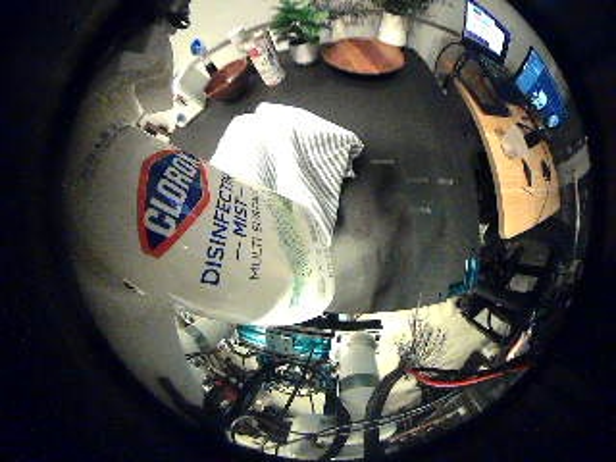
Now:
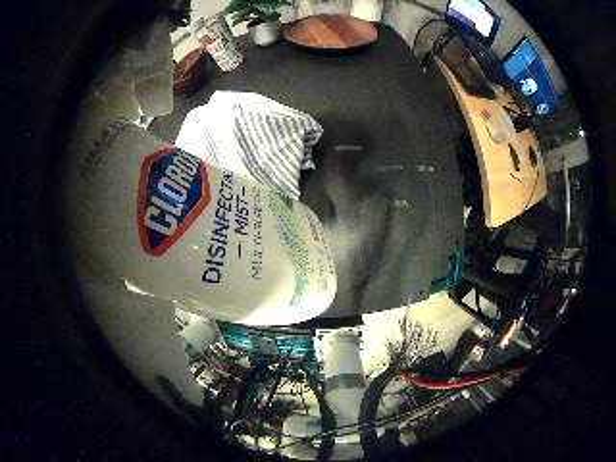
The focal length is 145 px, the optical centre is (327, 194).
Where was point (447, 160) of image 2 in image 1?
[465, 176]
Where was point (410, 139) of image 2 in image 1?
[433, 155]
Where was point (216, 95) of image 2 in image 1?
[262, 105]
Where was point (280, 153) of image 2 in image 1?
[328, 161]
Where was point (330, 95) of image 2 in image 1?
[364, 114]
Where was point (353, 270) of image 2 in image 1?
[381, 268]
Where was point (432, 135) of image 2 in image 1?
[451, 152]
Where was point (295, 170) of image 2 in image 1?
[339, 177]
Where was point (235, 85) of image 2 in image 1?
[278, 98]
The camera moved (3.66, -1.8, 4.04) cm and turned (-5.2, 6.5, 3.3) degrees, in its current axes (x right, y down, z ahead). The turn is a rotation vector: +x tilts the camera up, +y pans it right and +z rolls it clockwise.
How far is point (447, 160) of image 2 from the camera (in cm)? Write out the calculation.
Same point in image 1: (465, 176)
Lens distortion: too large to triangulate
Estimated depth ~ 25.1 cm
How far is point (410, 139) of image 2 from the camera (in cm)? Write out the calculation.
Same point in image 1: (433, 155)
Lens distortion: too large to triangulate
Estimated depth ~ 25.5 cm
